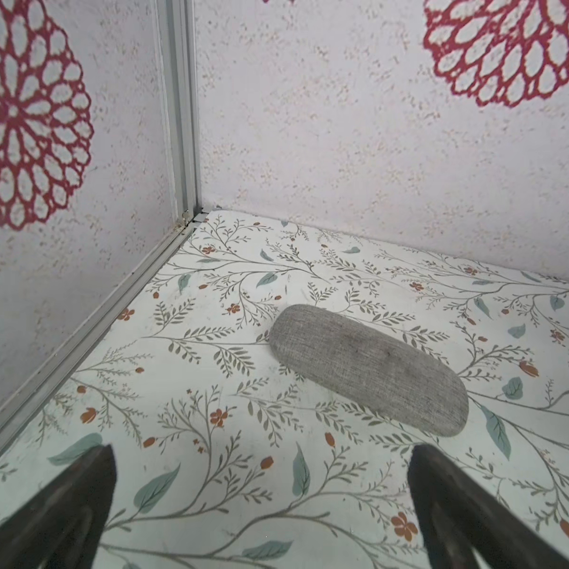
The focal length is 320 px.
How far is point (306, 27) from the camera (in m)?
0.388
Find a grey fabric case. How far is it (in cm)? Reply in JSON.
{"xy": [354, 360], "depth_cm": 24.5}
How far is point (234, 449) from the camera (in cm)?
22.4
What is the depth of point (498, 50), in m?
0.346
